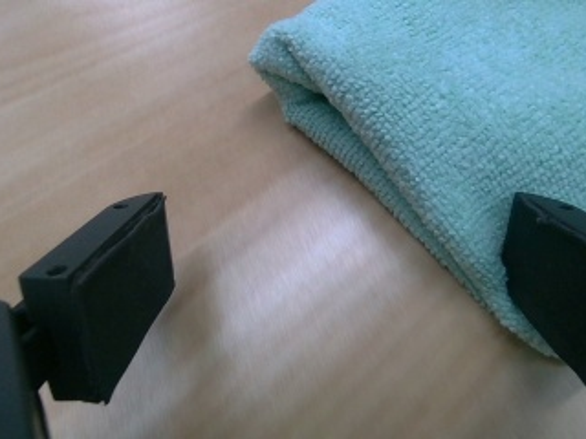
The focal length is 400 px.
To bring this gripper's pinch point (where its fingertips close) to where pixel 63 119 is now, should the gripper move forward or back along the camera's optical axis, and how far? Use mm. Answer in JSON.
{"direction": "forward", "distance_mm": 23}

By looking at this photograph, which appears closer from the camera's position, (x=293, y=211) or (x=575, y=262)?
(x=575, y=262)

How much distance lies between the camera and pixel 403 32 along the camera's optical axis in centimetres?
10.8

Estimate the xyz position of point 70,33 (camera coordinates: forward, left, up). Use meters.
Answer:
(0.150, 0.082, 0.069)

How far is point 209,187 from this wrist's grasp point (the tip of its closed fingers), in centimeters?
4.3

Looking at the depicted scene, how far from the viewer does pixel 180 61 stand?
0.142 m

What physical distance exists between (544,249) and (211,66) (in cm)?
11.7

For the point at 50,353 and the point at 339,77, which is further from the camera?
the point at 339,77

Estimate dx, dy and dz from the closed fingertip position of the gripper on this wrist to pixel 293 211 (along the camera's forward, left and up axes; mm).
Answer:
(5, 15, 4)

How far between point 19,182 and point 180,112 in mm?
53

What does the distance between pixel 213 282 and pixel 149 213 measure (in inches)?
1.18

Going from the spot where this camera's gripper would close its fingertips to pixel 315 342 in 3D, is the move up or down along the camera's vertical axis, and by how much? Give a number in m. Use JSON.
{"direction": "down", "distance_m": 0.029}

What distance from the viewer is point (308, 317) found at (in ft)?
0.338

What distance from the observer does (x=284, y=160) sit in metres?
0.123

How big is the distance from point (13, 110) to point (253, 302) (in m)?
0.107

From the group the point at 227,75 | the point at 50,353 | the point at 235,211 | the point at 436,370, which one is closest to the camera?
the point at 50,353

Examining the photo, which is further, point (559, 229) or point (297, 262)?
point (297, 262)

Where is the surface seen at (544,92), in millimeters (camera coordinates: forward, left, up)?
(101, -66, 33)

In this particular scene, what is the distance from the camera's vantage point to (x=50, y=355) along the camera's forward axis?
0.066 m

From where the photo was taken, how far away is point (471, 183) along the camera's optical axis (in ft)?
0.306

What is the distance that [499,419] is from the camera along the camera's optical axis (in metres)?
0.091

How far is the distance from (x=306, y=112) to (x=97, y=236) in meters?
0.068

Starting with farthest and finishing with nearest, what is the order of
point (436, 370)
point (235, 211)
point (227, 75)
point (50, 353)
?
point (227, 75)
point (235, 211)
point (436, 370)
point (50, 353)

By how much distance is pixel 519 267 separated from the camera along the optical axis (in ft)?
0.279

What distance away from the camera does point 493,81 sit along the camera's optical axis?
0.102m

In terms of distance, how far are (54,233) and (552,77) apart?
146mm

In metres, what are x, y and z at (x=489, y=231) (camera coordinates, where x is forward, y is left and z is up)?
(0.092, -0.047, -0.003)
